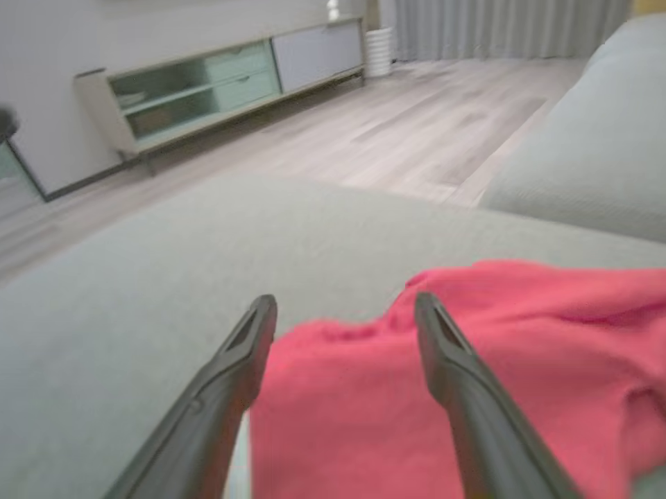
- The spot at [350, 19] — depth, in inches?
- Looks like 102.9 inches.
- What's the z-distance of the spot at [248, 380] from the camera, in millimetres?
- It's roughly 81 millimetres from the lens.
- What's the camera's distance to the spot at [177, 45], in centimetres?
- It's about 213.5 centimetres away.
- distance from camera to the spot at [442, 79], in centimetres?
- That's 269.0 centimetres.
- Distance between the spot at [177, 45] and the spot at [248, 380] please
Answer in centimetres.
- approx 257.6 centimetres
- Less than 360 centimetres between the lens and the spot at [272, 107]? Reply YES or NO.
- YES.
